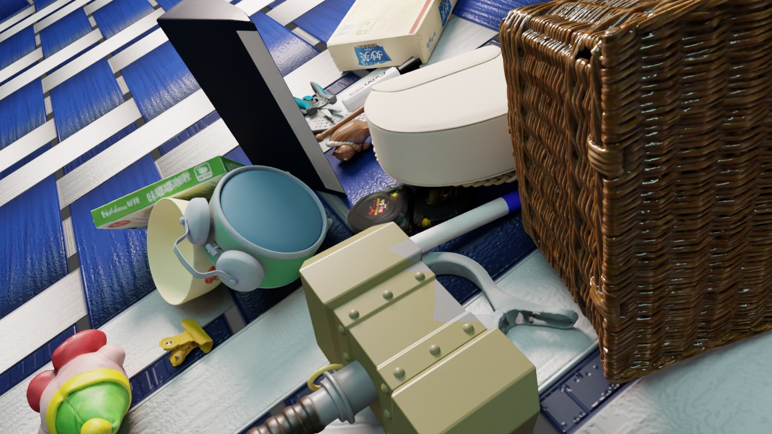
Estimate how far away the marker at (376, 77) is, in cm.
78.4
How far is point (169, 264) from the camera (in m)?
0.59
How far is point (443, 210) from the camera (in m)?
0.55
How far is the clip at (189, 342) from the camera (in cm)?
57.9
